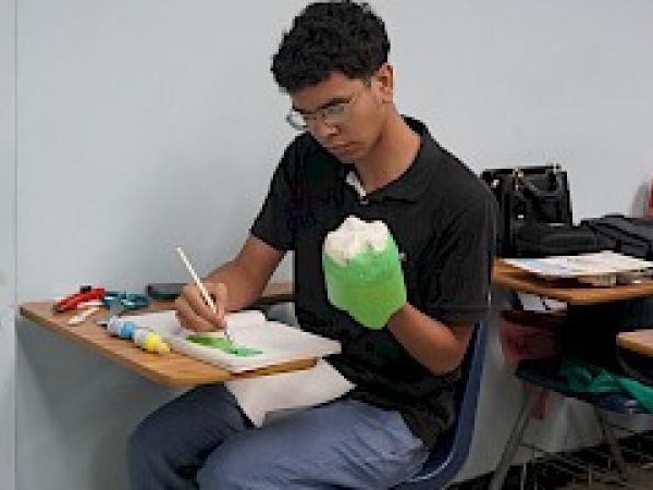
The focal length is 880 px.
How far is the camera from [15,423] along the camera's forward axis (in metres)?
1.75

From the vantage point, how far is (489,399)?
8.43 ft

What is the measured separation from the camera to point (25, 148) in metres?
1.66

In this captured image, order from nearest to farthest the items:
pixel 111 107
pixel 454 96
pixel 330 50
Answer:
1. pixel 330 50
2. pixel 111 107
3. pixel 454 96

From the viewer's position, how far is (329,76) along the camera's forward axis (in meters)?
1.41

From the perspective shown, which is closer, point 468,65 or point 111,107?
point 111,107

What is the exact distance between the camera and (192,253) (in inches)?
75.1

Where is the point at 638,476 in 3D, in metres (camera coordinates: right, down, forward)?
(0.99, 0.73, 2.81)

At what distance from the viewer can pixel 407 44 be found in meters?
2.17

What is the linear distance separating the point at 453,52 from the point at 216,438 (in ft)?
3.99

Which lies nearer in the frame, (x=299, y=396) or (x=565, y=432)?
(x=299, y=396)

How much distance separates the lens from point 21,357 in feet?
5.69

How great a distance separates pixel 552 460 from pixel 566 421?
0.44 ft

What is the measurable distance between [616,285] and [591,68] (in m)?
0.85

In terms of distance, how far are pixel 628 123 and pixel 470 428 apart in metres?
1.48

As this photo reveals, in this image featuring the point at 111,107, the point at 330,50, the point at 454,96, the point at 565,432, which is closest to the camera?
the point at 330,50

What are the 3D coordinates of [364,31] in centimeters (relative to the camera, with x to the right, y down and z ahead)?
(6, -35, 145)

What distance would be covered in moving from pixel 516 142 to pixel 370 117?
1.11 metres

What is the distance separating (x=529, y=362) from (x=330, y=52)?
4.07 feet

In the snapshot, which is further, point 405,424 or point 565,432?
point 565,432

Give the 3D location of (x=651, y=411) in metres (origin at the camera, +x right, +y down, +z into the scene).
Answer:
(0.76, 0.39, 2.07)

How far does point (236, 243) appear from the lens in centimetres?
197

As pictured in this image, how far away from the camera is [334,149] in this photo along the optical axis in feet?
4.96
